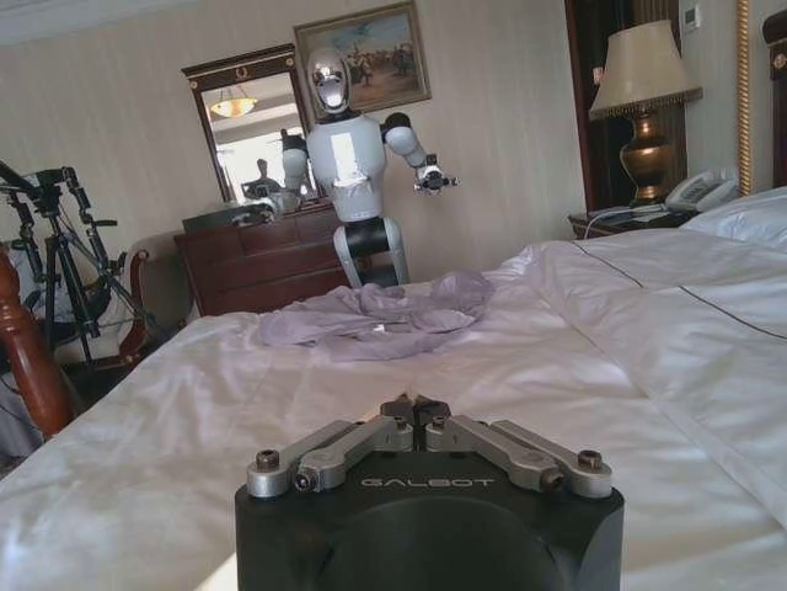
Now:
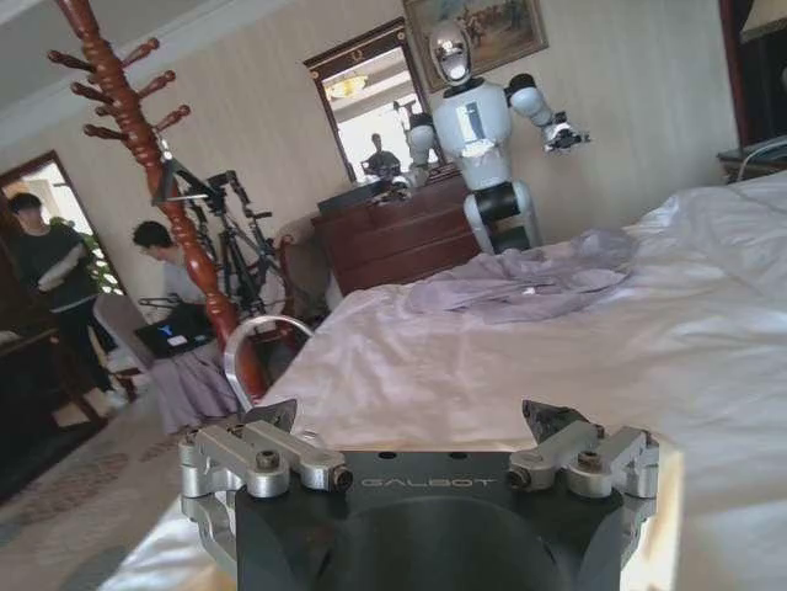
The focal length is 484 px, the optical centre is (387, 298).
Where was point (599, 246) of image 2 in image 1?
[456, 288]
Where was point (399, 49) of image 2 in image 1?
[287, 75]
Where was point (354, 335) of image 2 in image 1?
[186, 366]
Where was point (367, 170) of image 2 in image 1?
[246, 194]
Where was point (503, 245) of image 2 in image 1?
[369, 281]
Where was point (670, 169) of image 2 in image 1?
[531, 226]
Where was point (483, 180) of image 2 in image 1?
[355, 212]
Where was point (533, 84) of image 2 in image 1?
[408, 124]
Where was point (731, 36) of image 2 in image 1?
[582, 113]
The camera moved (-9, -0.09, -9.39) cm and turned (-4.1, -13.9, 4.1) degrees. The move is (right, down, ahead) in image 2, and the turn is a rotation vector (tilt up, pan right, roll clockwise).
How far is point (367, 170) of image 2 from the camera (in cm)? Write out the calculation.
In image 1: (246, 194)
Lens distortion: small
With the camera's turn undone = (246, 194) rotated by (4.1, 13.9, -4.1) degrees = (358, 168)
Disparity in x = 358 - 367 = -9 px, too small to triangulate
Estimated depth: about 355.2 cm
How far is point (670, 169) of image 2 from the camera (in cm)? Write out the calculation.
In image 1: (531, 226)
Lens distortion: small
With the camera's turn undone = (531, 226) rotated by (4.1, 13.9, -4.1) degrees = (667, 164)
Disparity in y = 164 - 169 = -5 px, too small to triangulate
Estimated depth: about 318.6 cm
